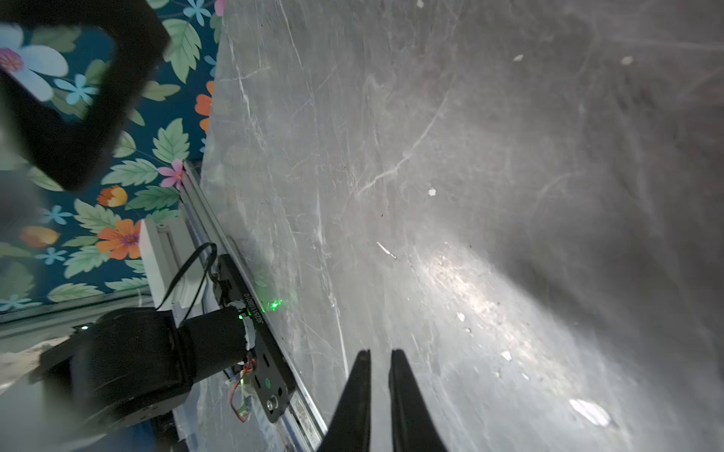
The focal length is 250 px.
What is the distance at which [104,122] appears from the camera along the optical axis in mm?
92

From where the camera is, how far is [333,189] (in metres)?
0.208

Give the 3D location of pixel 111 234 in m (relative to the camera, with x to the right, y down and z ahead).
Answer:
(-0.480, 0.027, 0.451)

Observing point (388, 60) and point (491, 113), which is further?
point (388, 60)

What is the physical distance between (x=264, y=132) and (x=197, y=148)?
281 mm

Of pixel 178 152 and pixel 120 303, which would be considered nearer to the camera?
pixel 178 152

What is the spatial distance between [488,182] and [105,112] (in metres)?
0.161

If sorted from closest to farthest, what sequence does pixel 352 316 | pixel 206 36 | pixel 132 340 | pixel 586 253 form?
pixel 586 253
pixel 352 316
pixel 132 340
pixel 206 36

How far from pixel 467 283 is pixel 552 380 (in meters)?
0.055

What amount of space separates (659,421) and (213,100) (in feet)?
1.603

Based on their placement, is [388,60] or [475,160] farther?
[388,60]

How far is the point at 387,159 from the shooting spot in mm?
172

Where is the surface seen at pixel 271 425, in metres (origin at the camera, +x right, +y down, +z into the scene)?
(-0.127, 0.229, 0.297)

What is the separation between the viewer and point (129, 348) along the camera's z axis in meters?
0.219

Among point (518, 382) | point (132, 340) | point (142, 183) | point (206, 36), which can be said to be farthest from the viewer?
point (142, 183)

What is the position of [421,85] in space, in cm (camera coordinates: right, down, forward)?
(2.6, -7.5, 15.2)

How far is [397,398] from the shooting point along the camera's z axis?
0.068m

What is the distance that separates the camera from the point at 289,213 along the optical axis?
25.1cm

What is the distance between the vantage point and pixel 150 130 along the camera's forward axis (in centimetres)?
40.4

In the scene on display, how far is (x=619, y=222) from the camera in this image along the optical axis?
101mm

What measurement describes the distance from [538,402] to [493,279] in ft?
0.192

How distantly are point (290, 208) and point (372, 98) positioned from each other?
130 mm

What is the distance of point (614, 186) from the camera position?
10.2cm
